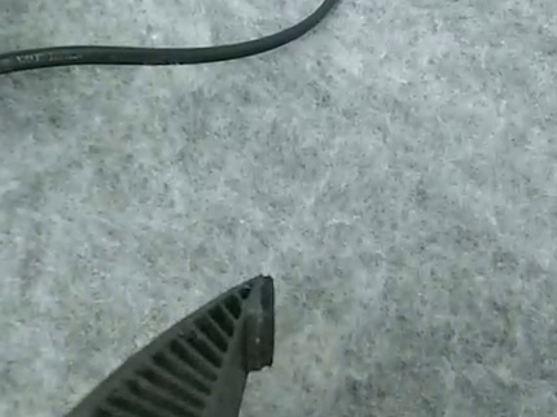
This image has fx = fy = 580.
- camera distance: the spot at pixel (226, 307) less than the spot at pixel (367, 171)?
- yep
- camera distance: the spot at pixel (496, 163) less than the spot at pixel (368, 386)?
- nope
- camera distance: the spot at pixel (276, 288) less than the spot at pixel (556, 166)?
- yep
